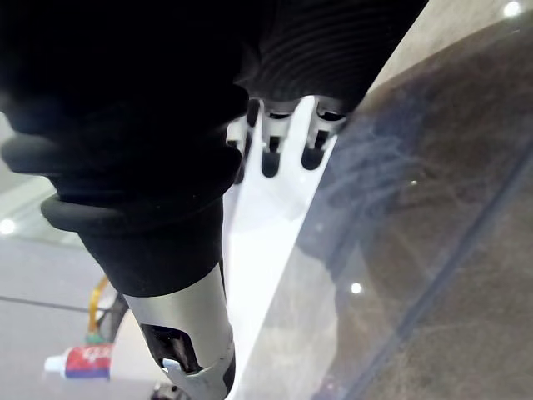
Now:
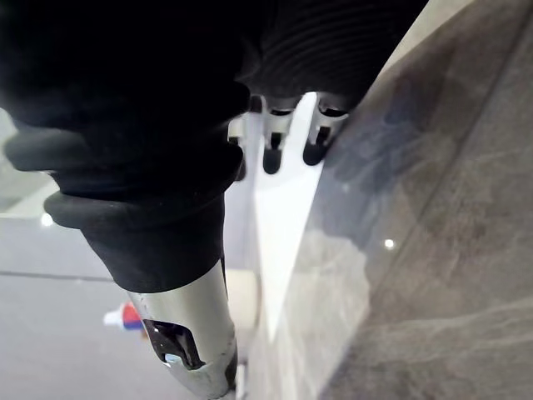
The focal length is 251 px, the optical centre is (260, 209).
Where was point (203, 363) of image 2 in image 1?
on the gripper
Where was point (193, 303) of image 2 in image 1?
on the gripper
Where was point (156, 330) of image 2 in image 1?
on the gripper
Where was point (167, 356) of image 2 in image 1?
on the gripper
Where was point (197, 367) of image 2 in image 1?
on the gripper
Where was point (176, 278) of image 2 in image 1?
on the gripper
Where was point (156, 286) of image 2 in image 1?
on the gripper
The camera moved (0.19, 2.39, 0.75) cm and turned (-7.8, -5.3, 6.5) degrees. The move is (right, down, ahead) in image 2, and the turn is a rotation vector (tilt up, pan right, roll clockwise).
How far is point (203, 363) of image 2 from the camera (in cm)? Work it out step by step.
In image 1: it moves with the camera, so can't triangulate
Depth: about 7.7 cm
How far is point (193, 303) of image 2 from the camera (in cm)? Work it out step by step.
In image 1: it moves with the camera, so can't triangulate
Depth: about 6.5 cm
